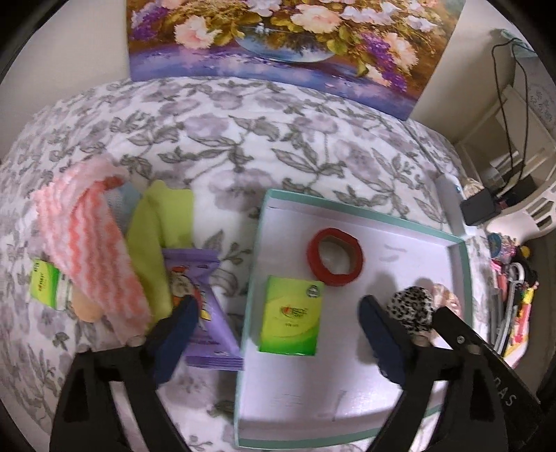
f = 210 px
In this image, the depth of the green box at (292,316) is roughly 161 millimetres.
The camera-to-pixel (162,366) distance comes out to 66 millimetres.
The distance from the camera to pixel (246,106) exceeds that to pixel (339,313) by 84 millimetres.
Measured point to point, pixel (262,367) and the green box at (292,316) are 57 millimetres apart.
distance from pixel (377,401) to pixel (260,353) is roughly 145 millimetres
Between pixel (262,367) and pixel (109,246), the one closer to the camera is pixel (109,246).
